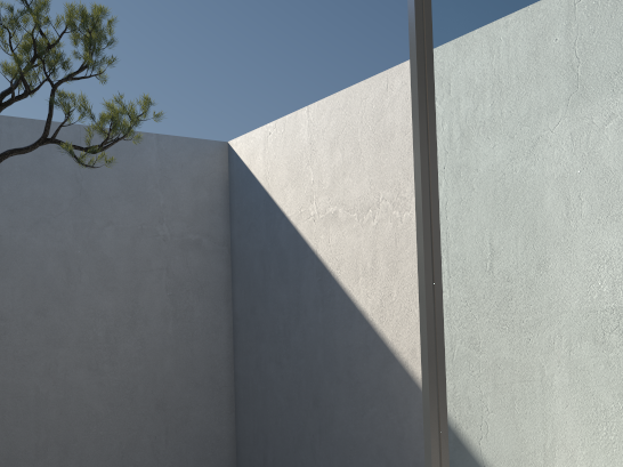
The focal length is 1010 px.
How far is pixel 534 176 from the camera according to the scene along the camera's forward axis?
2.09 m

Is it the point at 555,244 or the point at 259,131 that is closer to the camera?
the point at 555,244

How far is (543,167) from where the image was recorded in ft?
6.93

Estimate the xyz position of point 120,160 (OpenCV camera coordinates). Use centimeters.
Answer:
(-144, -55, 793)

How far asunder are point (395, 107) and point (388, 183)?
474mm

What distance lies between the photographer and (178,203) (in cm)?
813

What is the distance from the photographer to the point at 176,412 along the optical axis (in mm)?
7865

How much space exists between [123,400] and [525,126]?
605cm

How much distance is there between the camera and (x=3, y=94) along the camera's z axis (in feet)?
12.4

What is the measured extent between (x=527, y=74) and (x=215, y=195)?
20.7 feet

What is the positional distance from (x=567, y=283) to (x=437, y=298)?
1.20ft

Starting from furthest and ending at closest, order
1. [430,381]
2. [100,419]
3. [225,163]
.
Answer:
[225,163] → [100,419] → [430,381]

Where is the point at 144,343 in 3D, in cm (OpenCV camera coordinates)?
(-127, 84, 781)

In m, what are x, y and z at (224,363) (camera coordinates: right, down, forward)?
(-0.70, 1.04, 8.13)

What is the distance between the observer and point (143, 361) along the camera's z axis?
25.6 ft

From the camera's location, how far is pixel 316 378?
23.3 ft

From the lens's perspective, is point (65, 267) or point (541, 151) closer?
point (541, 151)

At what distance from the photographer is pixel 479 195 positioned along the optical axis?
2.01 metres

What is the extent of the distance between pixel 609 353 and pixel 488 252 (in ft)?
1.31

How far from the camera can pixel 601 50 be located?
2.25 metres

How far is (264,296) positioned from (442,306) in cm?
593

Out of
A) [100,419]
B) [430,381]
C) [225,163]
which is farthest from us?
[225,163]

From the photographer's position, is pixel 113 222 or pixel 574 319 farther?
pixel 113 222
